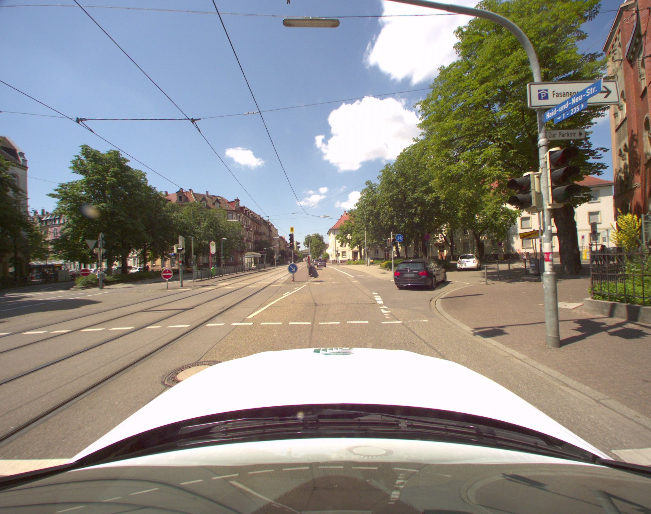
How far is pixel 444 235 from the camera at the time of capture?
5297 centimetres

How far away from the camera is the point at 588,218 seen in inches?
1374

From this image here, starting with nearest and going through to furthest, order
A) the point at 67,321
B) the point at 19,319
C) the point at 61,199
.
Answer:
the point at 67,321 < the point at 19,319 < the point at 61,199

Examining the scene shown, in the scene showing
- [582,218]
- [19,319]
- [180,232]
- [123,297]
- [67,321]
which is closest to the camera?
[67,321]

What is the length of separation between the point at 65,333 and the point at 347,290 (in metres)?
9.46

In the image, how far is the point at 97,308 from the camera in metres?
9.17

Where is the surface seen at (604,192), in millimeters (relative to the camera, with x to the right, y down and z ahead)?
(38721, -8865, 34410)

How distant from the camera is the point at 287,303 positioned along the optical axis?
337 inches

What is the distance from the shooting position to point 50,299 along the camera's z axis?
13.7 m

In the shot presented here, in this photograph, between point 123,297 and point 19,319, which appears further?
point 123,297

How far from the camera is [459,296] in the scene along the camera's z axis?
901 cm

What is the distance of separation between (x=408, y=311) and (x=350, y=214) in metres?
59.6

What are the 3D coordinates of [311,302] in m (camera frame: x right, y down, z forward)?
(-0.67, 1.66, 8.85)

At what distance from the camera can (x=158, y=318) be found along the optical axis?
699cm

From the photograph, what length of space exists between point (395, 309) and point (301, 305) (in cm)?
309

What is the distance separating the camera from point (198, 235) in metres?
40.0

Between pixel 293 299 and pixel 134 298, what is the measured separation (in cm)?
836

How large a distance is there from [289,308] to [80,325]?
544 centimetres

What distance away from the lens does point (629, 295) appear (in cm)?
521

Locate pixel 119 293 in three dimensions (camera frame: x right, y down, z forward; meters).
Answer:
(-12.63, 2.27, 14.64)

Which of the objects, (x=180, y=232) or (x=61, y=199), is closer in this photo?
(x=61, y=199)

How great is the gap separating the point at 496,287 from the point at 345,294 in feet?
21.8

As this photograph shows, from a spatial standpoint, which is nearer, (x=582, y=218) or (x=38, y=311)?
(x=38, y=311)
